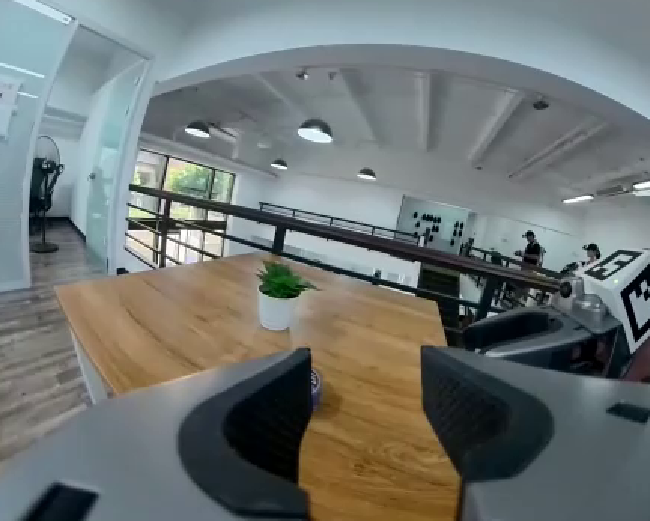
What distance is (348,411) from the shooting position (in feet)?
1.19

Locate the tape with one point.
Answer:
(315,384)

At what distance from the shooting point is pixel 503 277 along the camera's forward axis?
3.135 feet

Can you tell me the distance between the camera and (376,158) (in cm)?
589.9

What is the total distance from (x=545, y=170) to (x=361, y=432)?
679.3 centimetres

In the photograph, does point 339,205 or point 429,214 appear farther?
point 339,205

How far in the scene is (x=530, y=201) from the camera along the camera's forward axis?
435.1 centimetres

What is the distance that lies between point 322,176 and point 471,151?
4307mm

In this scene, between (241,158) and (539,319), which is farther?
(241,158)

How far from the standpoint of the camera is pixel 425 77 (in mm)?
2702

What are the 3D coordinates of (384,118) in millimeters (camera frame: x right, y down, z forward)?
(1283, -3291, 4520)

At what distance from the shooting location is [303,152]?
22.202ft

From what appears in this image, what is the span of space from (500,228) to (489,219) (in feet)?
1.25

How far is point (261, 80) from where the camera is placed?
354.3 cm

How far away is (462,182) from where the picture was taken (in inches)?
199.94

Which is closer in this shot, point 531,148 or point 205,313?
point 205,313

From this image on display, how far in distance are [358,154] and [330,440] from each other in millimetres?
6731

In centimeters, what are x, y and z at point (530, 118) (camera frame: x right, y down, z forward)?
(343.5, -242.8, 245.4)
